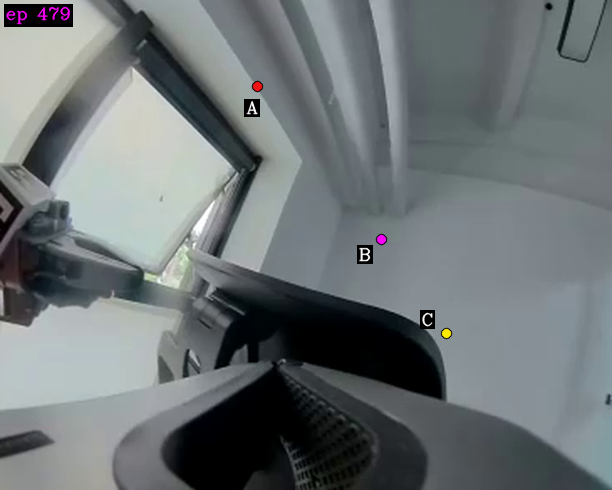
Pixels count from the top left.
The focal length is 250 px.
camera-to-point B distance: 2.23 meters
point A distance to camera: 0.89 meters
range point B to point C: 0.95 meters
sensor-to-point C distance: 1.87 meters
